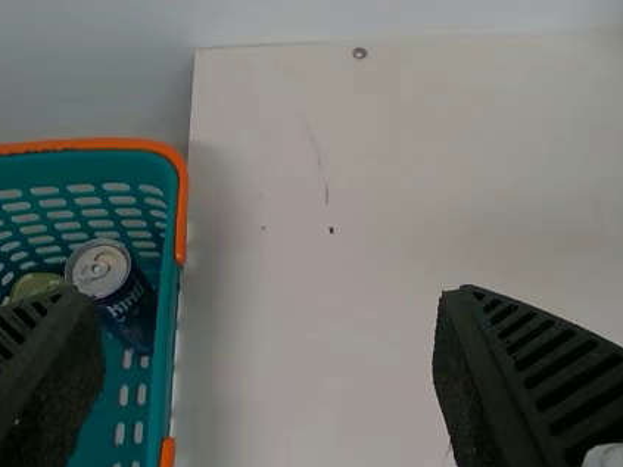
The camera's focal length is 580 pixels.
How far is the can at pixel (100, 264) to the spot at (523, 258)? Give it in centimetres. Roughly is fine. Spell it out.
thirty-five centimetres

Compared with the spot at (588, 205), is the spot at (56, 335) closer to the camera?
yes

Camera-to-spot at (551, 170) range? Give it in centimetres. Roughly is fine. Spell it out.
fifty-two centimetres

